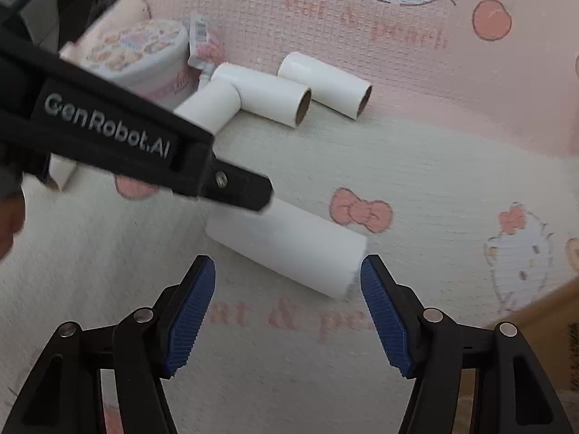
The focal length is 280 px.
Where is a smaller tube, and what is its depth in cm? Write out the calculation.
Pixel: (277, 99)
Edge pixels: (253, 113), (266, 73)
Apparent size = sqrt((266 - 253)^2 + (113 - 73)^2) = 42 px
Real size ≈ 4.1 cm
Distance = focal length * real size / apparent size = 280 * 4.1 / 42 = 27.3 cm
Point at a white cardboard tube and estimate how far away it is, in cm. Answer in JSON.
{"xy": [340, 90], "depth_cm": 27.1}
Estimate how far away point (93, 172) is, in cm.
22.1
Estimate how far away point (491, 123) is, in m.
0.31
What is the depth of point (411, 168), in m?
0.26
